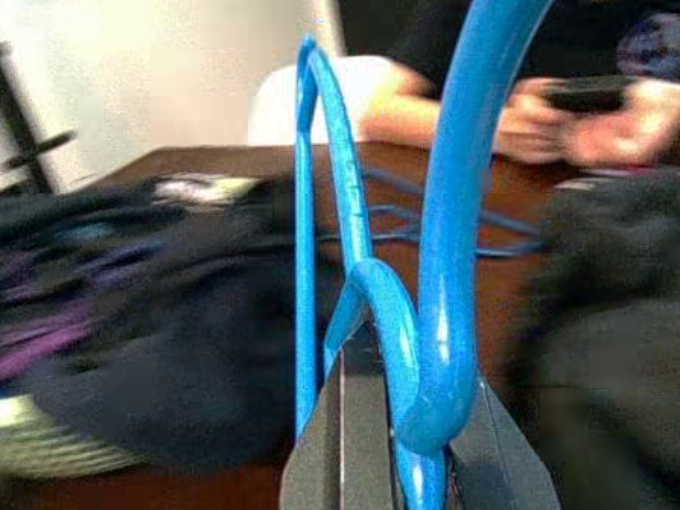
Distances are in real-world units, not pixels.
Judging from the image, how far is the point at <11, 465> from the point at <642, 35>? 82.5 centimeters
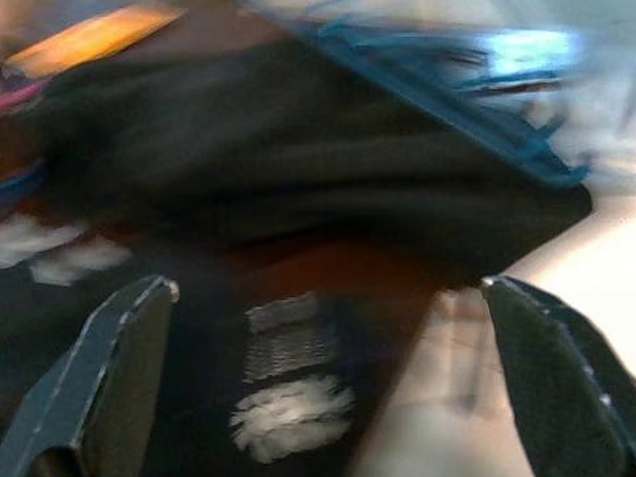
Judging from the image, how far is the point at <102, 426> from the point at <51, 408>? 0.7 centimeters
